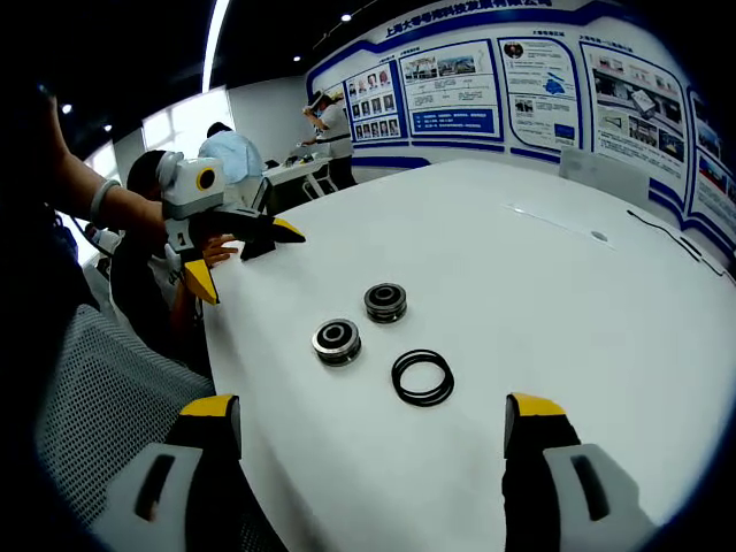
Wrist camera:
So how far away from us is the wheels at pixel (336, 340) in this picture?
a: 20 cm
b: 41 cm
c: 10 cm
a
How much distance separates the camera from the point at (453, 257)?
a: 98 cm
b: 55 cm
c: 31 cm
c
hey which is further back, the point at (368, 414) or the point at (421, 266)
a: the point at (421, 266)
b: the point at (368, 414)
a
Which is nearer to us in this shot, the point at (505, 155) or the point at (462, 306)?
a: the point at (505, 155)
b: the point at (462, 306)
b
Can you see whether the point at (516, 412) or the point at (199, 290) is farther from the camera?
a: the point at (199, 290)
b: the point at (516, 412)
a
